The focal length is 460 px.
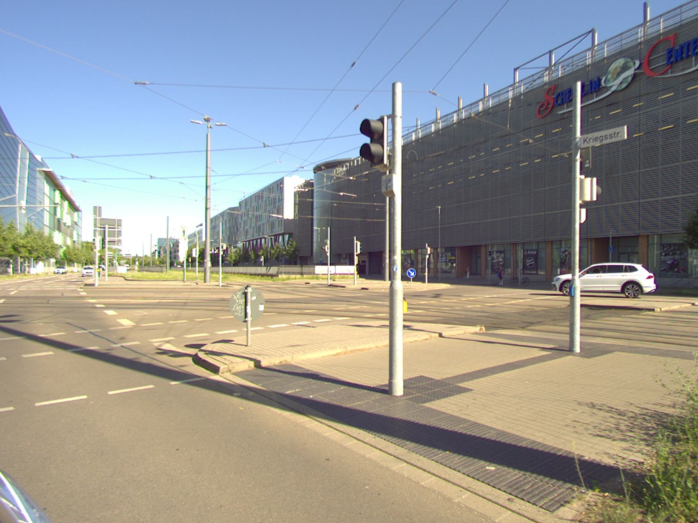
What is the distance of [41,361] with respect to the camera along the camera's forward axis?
25.0 feet

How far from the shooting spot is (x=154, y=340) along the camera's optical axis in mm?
9562

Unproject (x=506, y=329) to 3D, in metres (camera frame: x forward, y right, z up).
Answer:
(10.32, 3.61, -1.52)

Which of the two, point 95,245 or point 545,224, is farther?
point 545,224

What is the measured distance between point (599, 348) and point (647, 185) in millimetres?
40586

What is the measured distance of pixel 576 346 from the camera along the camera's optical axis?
7447mm

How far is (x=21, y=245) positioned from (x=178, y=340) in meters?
61.6

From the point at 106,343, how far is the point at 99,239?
33196 millimetres

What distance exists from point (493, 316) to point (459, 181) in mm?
52543

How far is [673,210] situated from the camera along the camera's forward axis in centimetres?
3750

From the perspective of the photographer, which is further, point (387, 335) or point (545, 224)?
point (545, 224)

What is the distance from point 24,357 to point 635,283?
22.9m

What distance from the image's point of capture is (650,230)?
39436mm

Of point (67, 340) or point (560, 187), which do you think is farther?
point (560, 187)

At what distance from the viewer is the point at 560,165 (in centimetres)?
4821

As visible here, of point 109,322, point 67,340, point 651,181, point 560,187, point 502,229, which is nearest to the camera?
point 67,340

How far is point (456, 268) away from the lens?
64454 millimetres

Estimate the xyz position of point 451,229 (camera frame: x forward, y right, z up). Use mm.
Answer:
(65179, 14730, 4524)

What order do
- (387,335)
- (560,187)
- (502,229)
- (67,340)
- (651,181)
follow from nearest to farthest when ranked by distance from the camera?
(387,335) → (67,340) → (651,181) → (560,187) → (502,229)

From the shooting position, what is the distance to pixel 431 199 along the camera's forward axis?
69583 millimetres

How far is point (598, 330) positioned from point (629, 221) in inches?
1466

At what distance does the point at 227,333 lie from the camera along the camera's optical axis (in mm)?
10496

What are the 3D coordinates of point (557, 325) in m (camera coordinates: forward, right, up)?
(11.16, 5.22, -1.55)
